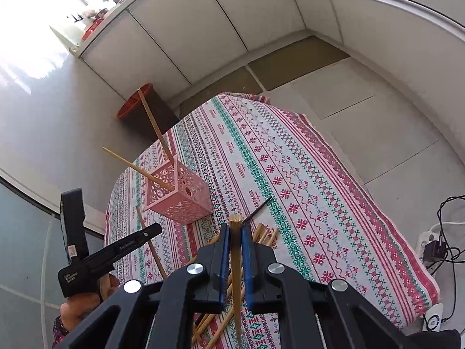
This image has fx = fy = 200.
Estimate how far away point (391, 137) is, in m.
0.505
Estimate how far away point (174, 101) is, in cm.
121.6
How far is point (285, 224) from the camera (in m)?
0.290
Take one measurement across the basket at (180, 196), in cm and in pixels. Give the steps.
Actual span ≈ 9.8 cm
Edge pixels: (161, 215), (198, 175)
Apparent span = √((198 − 161)² + (215 − 175)²) = 54 px
